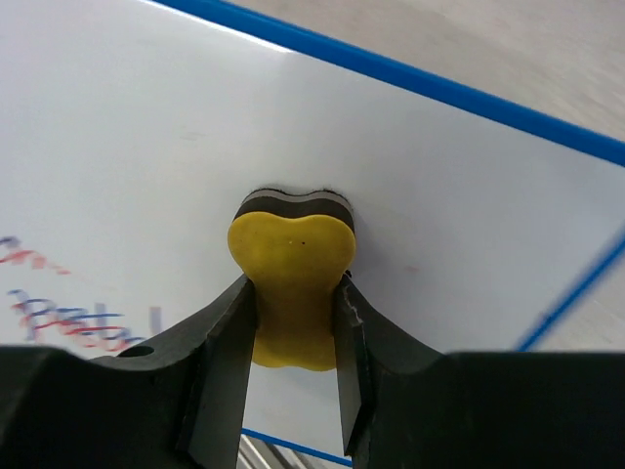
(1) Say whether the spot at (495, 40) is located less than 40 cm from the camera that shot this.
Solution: yes
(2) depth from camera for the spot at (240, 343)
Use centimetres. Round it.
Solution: 11 cm
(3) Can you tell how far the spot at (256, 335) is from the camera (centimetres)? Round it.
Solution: 14 cm
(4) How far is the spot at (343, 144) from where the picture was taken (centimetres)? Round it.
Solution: 13 cm
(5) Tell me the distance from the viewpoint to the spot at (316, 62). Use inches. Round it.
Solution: 4 in
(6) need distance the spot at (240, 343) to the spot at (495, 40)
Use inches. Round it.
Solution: 6 in
